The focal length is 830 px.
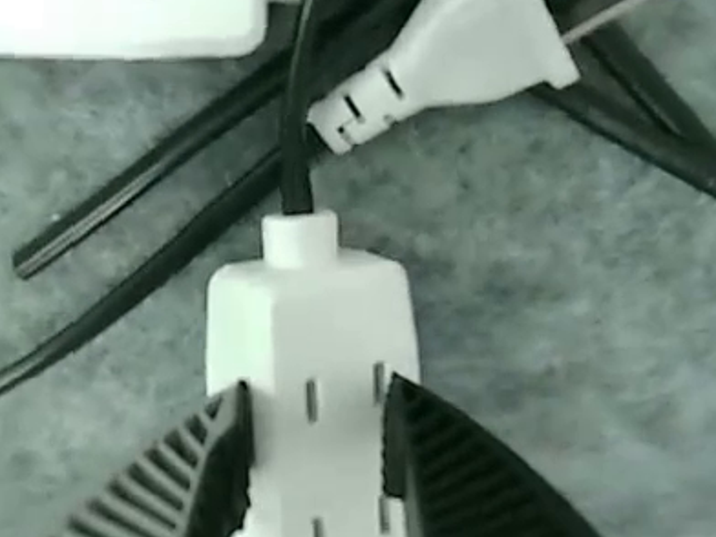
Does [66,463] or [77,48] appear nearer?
[77,48]

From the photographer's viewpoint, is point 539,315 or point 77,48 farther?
point 539,315

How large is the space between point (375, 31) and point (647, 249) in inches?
2.62

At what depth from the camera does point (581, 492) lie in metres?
0.180

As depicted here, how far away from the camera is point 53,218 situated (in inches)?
5.47

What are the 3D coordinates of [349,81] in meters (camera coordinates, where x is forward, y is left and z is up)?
(0.131, 0.001, 0.030)

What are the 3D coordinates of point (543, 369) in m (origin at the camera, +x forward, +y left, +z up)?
(0.167, -0.037, -0.020)

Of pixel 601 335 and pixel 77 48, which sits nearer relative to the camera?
pixel 77 48

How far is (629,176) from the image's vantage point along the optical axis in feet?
0.492

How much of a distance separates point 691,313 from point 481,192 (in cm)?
4.9

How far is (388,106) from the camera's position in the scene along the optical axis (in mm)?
130

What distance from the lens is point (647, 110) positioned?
5.55 inches

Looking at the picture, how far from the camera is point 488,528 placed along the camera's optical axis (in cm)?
9.5

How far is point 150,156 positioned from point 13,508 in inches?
3.16

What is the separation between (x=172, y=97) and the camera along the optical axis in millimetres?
131

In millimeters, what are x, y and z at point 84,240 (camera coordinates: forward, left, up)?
(140, 47, 5)

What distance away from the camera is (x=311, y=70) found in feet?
0.415

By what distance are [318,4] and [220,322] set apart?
55 mm

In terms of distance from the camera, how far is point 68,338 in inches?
5.59

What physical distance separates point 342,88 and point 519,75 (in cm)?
2.7
